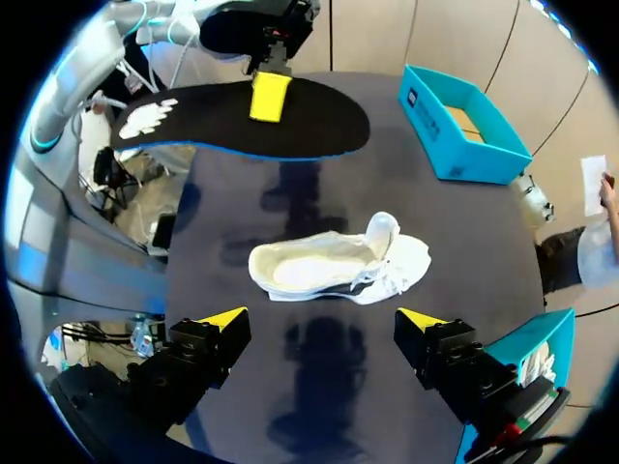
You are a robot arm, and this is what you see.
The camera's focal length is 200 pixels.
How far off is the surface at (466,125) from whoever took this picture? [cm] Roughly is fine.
50 cm
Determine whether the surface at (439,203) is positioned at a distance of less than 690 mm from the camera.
yep
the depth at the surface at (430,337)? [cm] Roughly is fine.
7 cm
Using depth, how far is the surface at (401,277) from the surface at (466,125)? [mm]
632 mm
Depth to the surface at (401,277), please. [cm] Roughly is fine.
30 cm
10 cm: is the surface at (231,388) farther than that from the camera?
yep
